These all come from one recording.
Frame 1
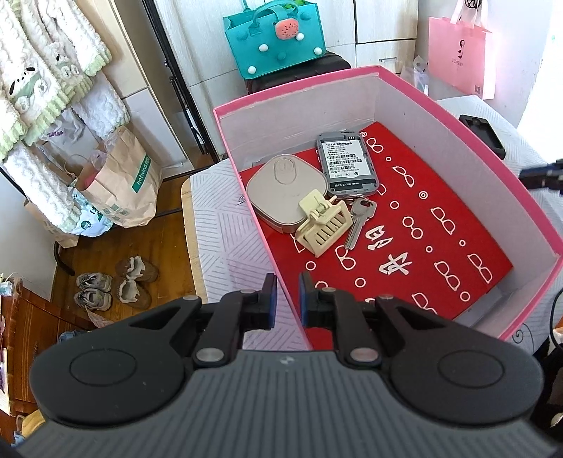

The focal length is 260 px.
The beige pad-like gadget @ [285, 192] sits 10.4 in from the camera.
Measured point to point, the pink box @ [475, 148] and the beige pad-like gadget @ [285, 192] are 7.5 in apart.
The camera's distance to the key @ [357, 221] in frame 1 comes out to 10.2 in.
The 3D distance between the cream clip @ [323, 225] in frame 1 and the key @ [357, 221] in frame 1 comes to 1.7 in.
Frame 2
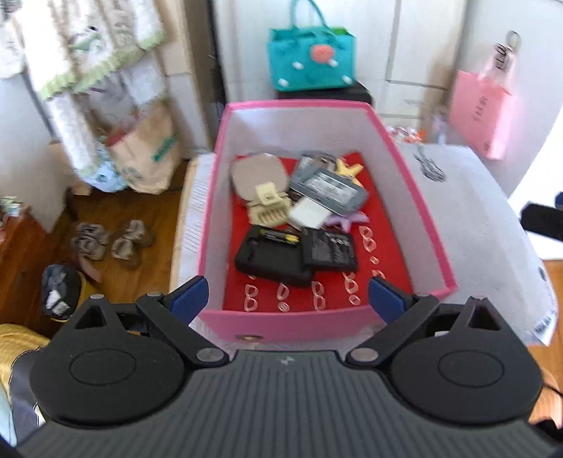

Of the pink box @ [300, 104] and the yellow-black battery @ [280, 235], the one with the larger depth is the pink box.
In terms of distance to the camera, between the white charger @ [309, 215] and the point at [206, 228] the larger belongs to the white charger @ [309, 215].
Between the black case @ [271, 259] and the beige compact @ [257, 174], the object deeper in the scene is the beige compact.
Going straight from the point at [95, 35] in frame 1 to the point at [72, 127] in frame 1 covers 18.8 in.
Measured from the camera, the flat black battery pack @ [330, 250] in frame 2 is 11.1 in away.
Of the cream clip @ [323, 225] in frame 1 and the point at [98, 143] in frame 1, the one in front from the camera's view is the cream clip @ [323, 225] in frame 1.
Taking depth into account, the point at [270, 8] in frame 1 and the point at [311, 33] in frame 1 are 6.1 in apart.
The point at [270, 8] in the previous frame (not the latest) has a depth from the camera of 23.9 in.
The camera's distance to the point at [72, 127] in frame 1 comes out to 33.0 in.
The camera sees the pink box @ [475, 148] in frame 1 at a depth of 7.3 in.
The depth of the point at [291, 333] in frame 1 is 8.0 in.
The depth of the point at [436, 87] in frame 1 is 37.3 in.
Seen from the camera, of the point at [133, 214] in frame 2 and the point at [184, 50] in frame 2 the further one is the point at [133, 214] in frame 2.
